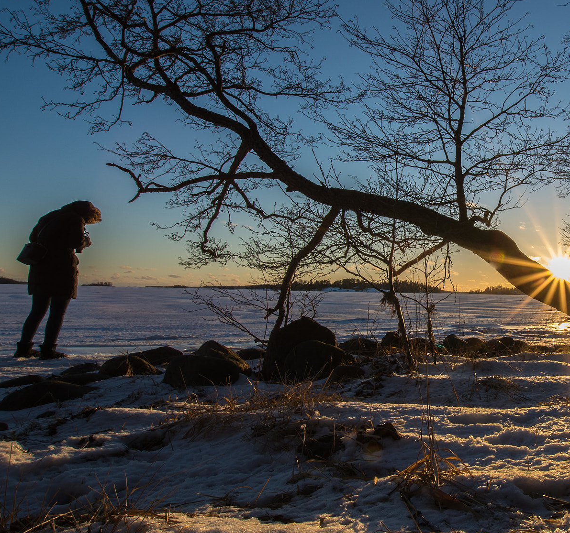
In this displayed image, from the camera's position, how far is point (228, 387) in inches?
156

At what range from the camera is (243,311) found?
1719 centimetres

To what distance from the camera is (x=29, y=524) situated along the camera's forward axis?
142cm

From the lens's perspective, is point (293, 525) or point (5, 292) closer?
point (293, 525)

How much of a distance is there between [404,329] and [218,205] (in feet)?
10.1

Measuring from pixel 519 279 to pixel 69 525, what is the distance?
4.92 metres

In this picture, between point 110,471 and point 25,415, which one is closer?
point 110,471

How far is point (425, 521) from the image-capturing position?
52.3 inches

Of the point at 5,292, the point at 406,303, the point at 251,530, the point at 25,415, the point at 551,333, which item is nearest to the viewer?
the point at 251,530

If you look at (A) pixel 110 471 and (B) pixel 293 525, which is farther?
(A) pixel 110 471

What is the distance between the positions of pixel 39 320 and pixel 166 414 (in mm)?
5206

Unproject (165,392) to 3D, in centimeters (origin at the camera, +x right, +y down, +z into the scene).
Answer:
(-111, 120, 402)

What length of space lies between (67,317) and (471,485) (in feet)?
45.4

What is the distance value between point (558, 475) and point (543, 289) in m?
3.96

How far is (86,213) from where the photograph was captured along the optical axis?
7435 mm

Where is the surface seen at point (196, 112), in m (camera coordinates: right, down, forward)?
(-1.11, -1.98, 5.62)

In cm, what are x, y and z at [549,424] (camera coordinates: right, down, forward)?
(153, 91, 223)

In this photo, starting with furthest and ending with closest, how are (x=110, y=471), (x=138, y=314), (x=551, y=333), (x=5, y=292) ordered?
(x=5, y=292)
(x=138, y=314)
(x=551, y=333)
(x=110, y=471)

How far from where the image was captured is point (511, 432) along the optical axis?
2086mm

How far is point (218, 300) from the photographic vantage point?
514 centimetres

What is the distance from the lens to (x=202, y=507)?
1.63 meters

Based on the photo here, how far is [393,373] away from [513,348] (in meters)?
2.98

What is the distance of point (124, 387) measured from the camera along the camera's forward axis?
4279mm
